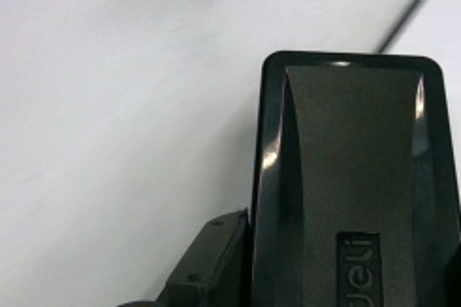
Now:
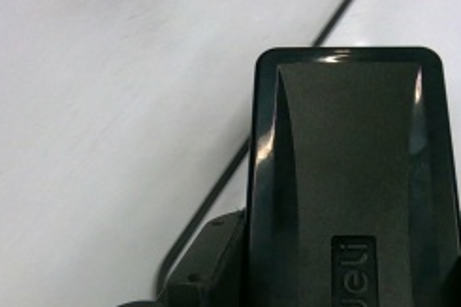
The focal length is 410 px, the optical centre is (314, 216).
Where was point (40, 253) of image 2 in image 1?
[60, 274]
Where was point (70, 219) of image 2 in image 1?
[94, 238]
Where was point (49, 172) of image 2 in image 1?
[72, 188]
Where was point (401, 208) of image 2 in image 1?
moved
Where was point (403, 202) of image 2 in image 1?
moved
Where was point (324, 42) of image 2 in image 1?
hidden
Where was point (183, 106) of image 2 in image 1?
[216, 126]
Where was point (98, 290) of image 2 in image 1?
out of view
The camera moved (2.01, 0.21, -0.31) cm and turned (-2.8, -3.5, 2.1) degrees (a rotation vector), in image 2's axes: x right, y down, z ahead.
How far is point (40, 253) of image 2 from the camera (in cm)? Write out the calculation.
Match in image 1: (60, 274)
Lens distortion: small
Corrected for the turn = (60, 274) rotated by (2.8, 3.5, -2.1) degrees = (97, 260)
Disparity in x = 97 − 40 = 57 px
Pixels from centre = 97 − 314 = -217 px
Depth = (focal length × move right − pixels from centre × move ahead) / disparity = (410 × 2.01 − (-217) × (-0.31)) / 57 = (824.1 − 67.27) / 57 = 756.83 / 57 = 13.3 cm
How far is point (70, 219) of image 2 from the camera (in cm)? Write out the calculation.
Match in image 1: (94, 238)
Lens distortion: small
Corrected for the turn = (94, 238) rotated by (2.8, 3.5, -2.1) degrees = (126, 225)
Disparity in x = 126 − 70 = 56 px
Pixels from centre = 126 − 314 = -188 px
Depth = (focal length × move right − pixels from centre × move ahead) / disparity = (410 × 2.01 − (-188) × (-0.31)) / 56 = (824.1 − 58.28) / 56 = 765.82 / 56 = 13.7 cm
